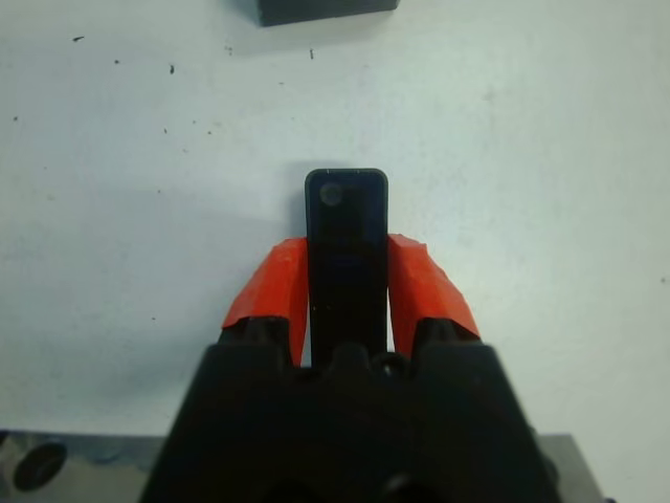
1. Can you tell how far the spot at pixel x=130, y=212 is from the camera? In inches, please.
It's 4.7 inches away.
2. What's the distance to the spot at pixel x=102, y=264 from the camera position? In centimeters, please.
It's about 12.2 centimeters away.
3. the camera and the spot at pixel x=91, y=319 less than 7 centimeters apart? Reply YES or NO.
NO
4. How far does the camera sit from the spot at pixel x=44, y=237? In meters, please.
The camera is 0.117 meters from the spot at pixel x=44, y=237.
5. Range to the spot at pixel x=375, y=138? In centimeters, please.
12.4 centimeters.
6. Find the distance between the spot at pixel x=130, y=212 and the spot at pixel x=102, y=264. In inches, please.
Looks like 0.9 inches.
